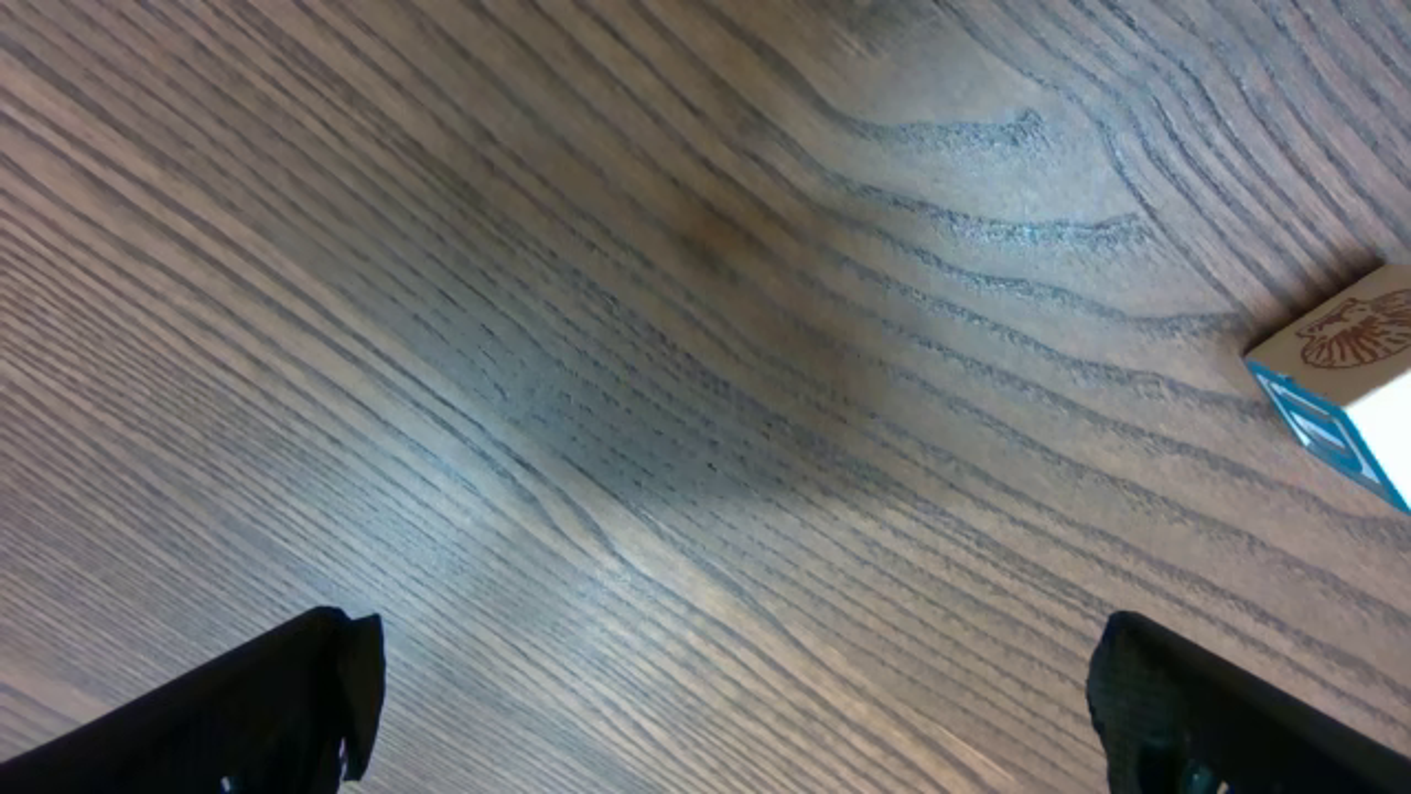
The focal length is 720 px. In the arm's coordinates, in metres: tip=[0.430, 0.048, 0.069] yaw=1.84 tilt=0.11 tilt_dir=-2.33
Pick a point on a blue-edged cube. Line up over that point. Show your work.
Blue-edged cube: pixel (1330, 367)
Going straight down, the gripper lands at: (721, 430)
Offset right in the picture ~ 0.112 m
Offset up in the picture ~ 0.026 m
Picture right, in the arm's axes = (cos(yaw), sin(yaw)) = (cos(1.84), sin(1.84)) = (-0.266, 0.964)
Picture up, in the arm's axes = (-sin(yaw), cos(yaw)) = (-0.964, -0.266)
Move = offset right * picture right + offset up * picture up = 0.112 * (-0.266, 0.964) + 0.026 * (-0.964, -0.266) = (-0.055, 0.101) m
New position = tip + move = (0.430, 0.048) + (-0.055, 0.101) = (0.375, 0.149) m
Distance to move = sqrt((-0.055)**2 + 0.101**2) = 0.115 m
Lined up before the move (within 0.02 m)? 0.115 >= 0.02, so no
